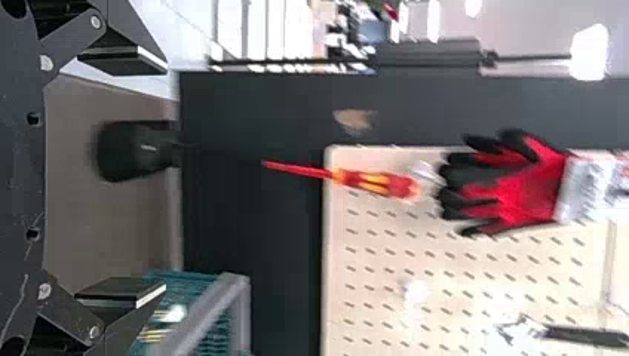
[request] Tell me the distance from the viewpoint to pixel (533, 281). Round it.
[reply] The camera is 46cm from pixel (533, 281).
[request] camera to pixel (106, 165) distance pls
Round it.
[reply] Maybe 43cm.
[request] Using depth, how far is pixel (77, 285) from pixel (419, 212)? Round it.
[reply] Somewhere around 47cm.
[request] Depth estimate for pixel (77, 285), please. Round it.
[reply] 39cm, roughly.
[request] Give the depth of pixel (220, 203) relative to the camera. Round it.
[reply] Depth: 61cm.
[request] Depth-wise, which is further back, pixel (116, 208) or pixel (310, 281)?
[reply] It would be pixel (310, 281).
